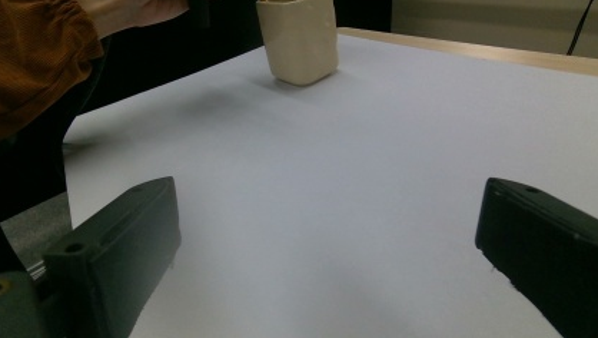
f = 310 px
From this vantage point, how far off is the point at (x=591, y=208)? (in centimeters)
20.2 centimeters.
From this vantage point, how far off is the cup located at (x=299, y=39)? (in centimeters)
38.9 centimeters.
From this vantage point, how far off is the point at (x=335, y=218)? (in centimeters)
23.6 centimeters.
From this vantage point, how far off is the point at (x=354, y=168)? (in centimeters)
27.7 centimeters.
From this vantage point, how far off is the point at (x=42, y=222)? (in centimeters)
142.8 centimeters.
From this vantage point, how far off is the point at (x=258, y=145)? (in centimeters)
33.5 centimeters.
